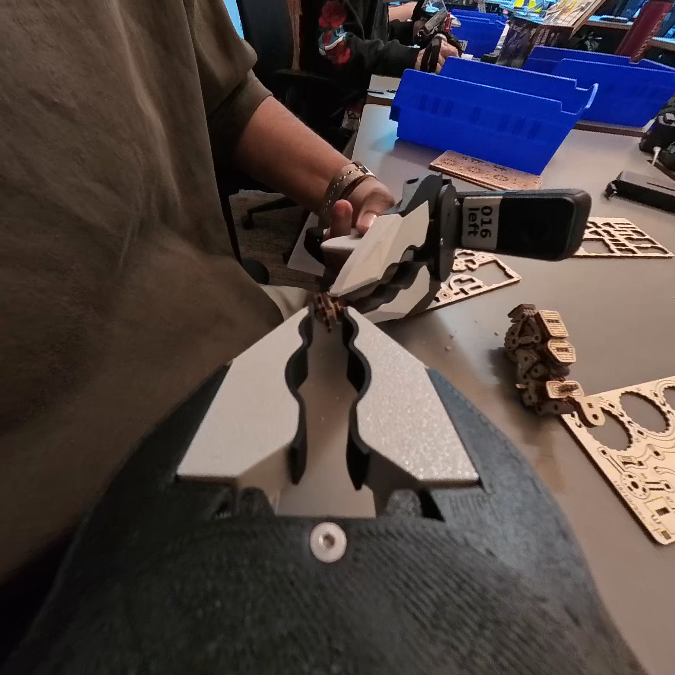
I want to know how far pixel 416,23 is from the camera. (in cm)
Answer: approx. 109.1 centimetres
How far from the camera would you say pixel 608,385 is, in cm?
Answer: approx. 25.2 centimetres
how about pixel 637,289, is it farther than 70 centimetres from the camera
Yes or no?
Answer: no
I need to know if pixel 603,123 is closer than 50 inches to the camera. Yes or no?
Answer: yes
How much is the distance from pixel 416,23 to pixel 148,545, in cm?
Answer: approx. 160.5 centimetres
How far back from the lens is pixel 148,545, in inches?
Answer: approx. 2.1 inches
